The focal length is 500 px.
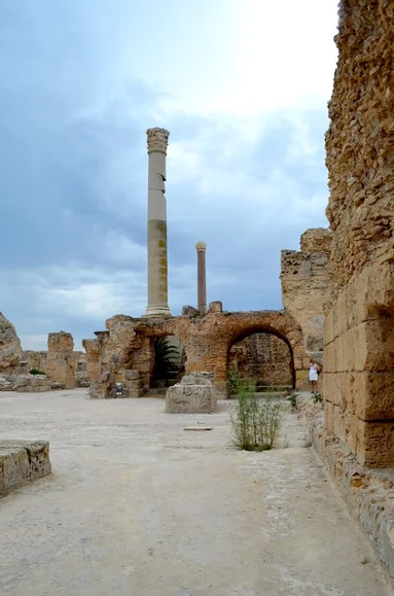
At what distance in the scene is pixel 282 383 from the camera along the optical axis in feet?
76.8

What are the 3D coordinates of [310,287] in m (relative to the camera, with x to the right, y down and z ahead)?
(3.60, -0.33, 15.76)

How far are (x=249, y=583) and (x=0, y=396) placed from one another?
18.5 meters

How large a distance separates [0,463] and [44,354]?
29.2m

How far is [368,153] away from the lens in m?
3.70

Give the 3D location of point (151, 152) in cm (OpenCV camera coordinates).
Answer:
(-214, -685, 2343)

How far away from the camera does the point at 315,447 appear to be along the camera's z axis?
6100 mm

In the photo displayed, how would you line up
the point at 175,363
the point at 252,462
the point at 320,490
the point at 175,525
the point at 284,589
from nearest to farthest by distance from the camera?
the point at 284,589 → the point at 175,525 → the point at 320,490 → the point at 252,462 → the point at 175,363

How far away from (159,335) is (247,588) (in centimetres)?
1724

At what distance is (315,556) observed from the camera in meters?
2.89

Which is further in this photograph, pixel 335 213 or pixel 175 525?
pixel 335 213

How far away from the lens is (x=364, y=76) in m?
3.67

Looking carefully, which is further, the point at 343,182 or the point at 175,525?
the point at 343,182

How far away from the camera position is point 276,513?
372cm

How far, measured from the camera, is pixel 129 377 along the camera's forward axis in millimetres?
18772

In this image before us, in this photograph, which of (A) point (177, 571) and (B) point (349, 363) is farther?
(B) point (349, 363)

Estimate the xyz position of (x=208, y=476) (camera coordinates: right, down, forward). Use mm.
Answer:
(112, 1763, 4901)

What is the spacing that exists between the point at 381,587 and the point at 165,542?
1.32 metres

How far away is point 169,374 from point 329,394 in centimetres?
1671

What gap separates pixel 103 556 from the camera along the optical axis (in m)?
2.96

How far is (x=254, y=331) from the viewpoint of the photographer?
2007 cm

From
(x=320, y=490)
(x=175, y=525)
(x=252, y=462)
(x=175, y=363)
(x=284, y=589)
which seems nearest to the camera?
(x=284, y=589)

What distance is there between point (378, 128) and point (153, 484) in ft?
11.7
